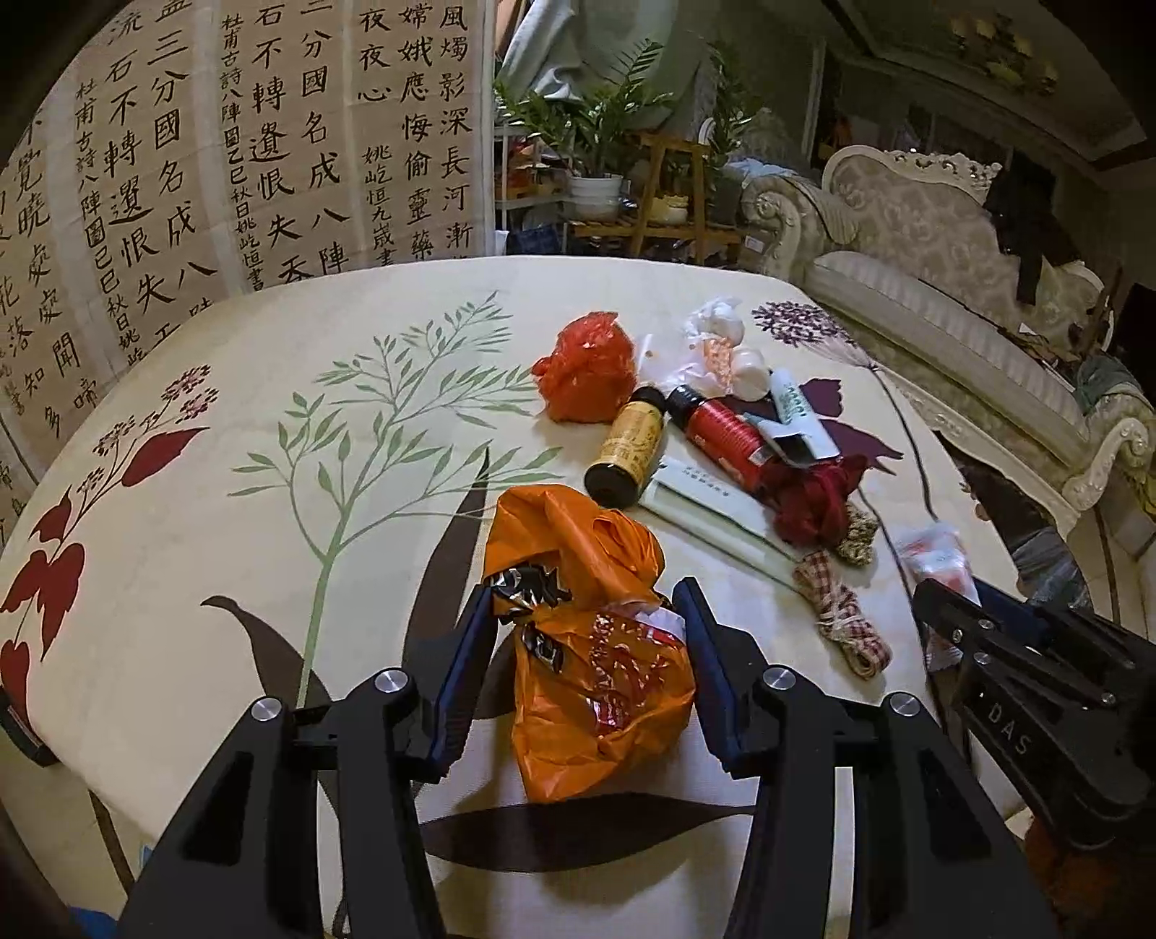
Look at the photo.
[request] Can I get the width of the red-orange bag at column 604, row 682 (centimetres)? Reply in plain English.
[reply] Maybe 4.1 centimetres.
